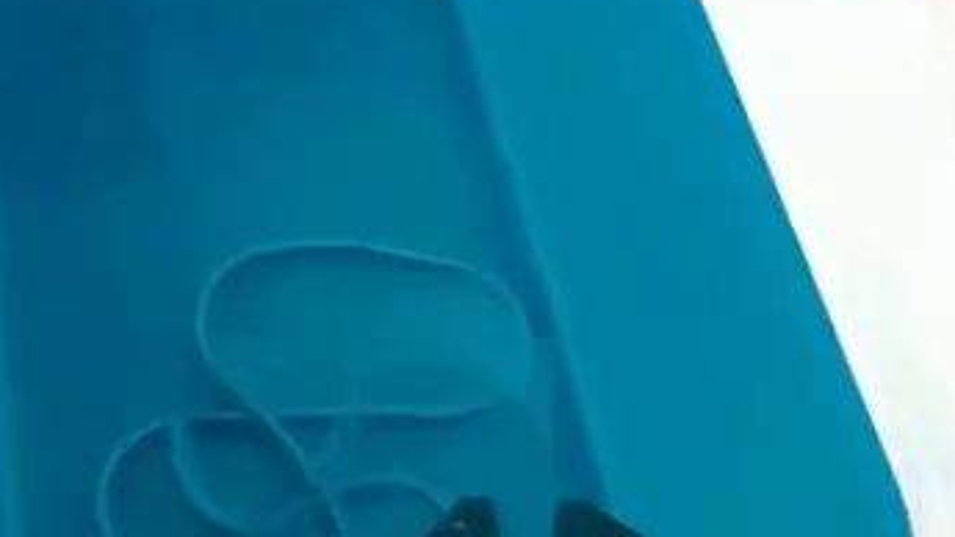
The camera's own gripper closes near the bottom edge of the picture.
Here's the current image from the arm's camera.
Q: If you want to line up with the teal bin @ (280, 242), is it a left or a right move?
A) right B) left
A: B
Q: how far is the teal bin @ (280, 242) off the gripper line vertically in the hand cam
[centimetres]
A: Up: 1.8 cm
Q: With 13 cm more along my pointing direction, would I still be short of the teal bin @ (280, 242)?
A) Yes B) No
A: B
